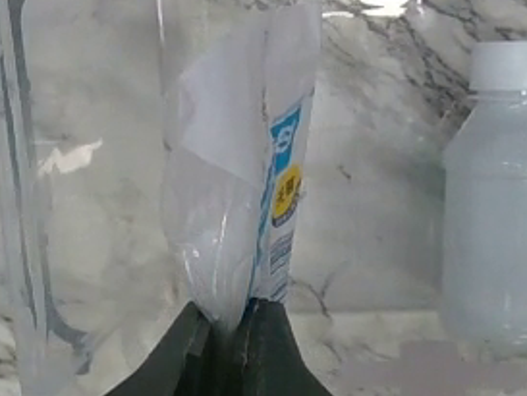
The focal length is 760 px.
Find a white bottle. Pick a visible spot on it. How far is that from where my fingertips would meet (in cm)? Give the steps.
Where the fingertips would meet: at (231, 319), depth: about 14.9 cm
White bottle: at (512, 161), depth: about 23.8 cm
Forward = object depth - fingertip depth = 23.8 - 14.9 = 8.9 cm
Right of the fingertips: about 8.4 cm
Down from the fingertips: about -3.8 cm
Distance = sqrt(forward^2 + right^2 + down^2) = sqrt(8.9^2 + 8.4^2 + (-3.8)^2) = 12.8 cm
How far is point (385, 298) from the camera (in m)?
0.297
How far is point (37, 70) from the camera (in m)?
0.292
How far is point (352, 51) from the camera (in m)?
0.278
